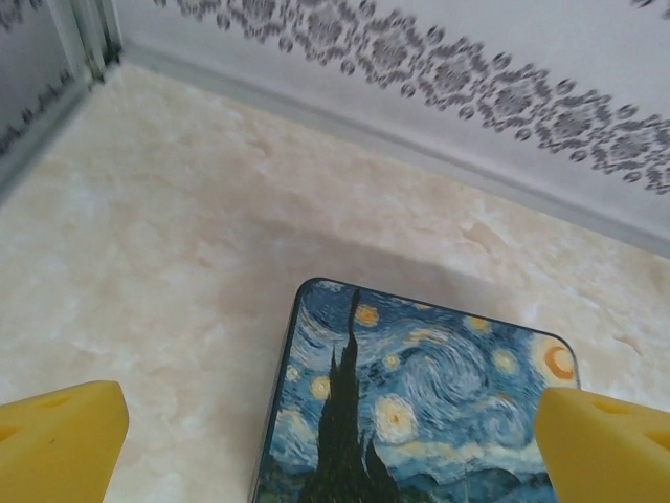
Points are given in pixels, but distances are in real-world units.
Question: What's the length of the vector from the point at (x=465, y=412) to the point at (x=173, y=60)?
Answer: 0.401 m

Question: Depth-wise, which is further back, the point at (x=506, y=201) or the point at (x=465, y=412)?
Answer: the point at (x=506, y=201)

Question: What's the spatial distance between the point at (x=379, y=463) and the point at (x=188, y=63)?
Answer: 0.391 m

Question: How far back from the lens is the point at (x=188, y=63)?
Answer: 0.403 m

